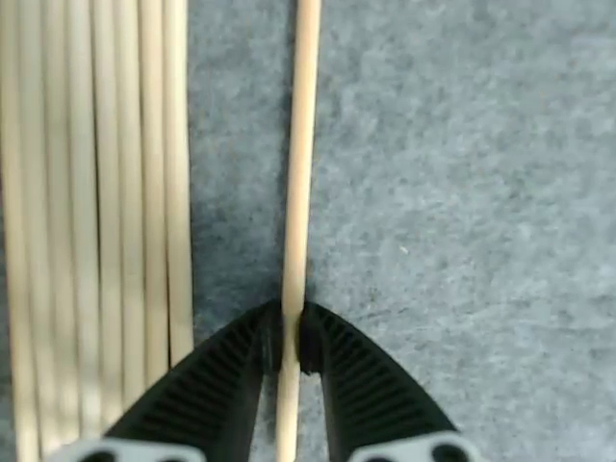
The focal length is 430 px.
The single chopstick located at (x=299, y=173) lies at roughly 5 inches from the camera.
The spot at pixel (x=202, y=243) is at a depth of 6 inches.
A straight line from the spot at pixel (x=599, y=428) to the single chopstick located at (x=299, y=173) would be 5 inches long.
